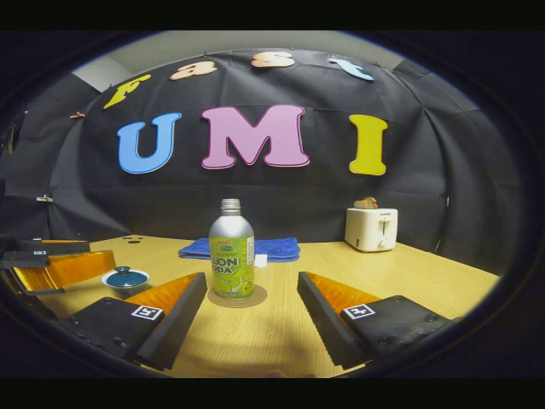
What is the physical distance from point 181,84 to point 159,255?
0.734 meters

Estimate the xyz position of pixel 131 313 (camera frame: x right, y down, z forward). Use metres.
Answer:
(-0.071, 0.065, 0.055)

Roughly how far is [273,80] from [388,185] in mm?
599

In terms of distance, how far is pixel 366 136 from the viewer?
0.546 meters

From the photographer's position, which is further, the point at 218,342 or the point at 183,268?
the point at 183,268

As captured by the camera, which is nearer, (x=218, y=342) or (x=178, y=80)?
(x=218, y=342)

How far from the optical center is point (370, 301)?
88 mm

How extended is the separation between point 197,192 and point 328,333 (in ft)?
1.962

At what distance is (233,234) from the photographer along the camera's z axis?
0.226m

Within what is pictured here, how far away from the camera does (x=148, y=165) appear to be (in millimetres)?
543

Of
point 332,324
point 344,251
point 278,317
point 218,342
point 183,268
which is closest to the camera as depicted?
point 332,324

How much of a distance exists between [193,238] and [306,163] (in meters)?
0.501

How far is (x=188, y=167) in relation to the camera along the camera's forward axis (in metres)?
0.564

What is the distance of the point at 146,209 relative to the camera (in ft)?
1.932

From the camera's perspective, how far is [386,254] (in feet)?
1.399

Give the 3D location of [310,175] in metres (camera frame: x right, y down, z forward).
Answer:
(0.124, -0.105, 0.572)

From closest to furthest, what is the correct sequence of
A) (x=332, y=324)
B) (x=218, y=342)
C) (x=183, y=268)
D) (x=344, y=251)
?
1. (x=332, y=324)
2. (x=218, y=342)
3. (x=183, y=268)
4. (x=344, y=251)

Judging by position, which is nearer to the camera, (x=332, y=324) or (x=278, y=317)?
(x=332, y=324)

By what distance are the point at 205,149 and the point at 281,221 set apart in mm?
375

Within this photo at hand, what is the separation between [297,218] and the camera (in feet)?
1.961

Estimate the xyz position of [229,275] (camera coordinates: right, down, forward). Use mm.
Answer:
(-59, 114, 231)

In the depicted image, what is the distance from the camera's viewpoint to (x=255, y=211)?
593 mm

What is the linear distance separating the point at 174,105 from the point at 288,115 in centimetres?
43.2
